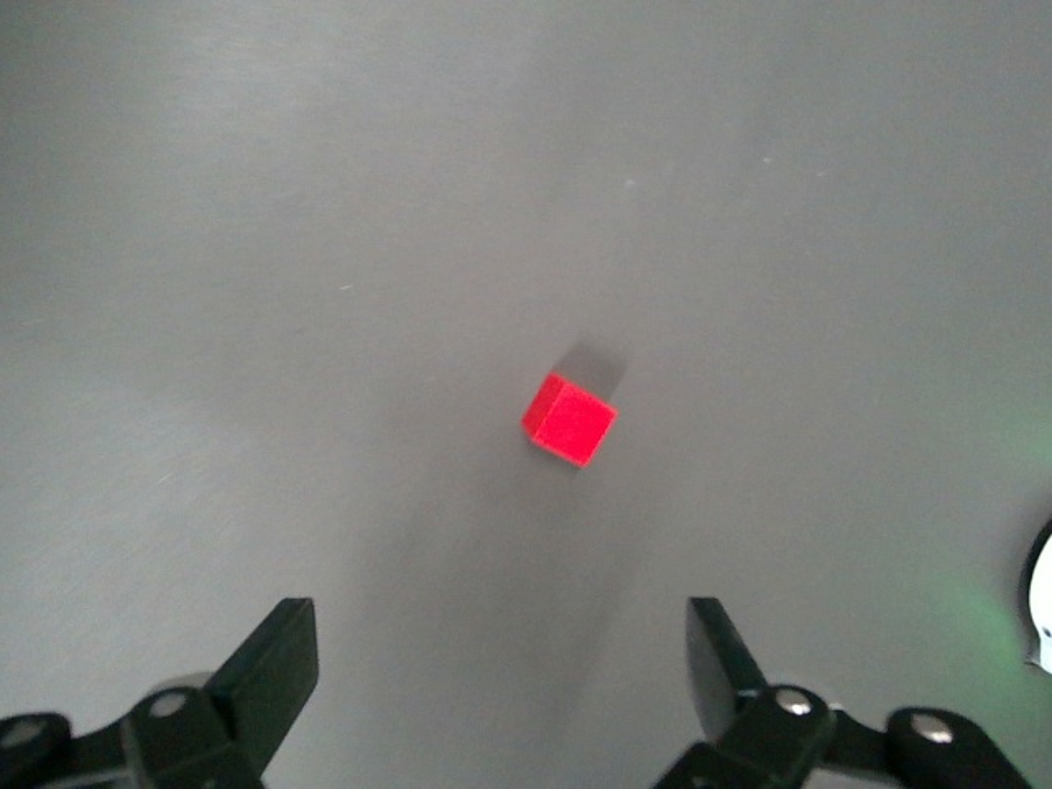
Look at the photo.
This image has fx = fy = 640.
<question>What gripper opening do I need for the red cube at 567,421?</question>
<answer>0.046m</answer>
